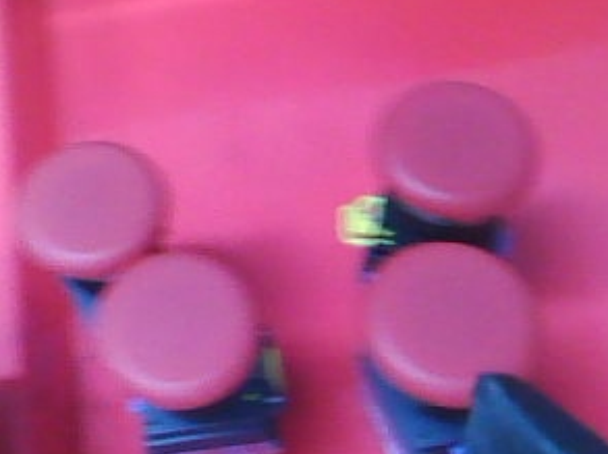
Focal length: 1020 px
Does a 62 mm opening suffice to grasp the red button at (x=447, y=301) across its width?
yes

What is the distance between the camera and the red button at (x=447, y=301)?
Its depth is about 226 mm.

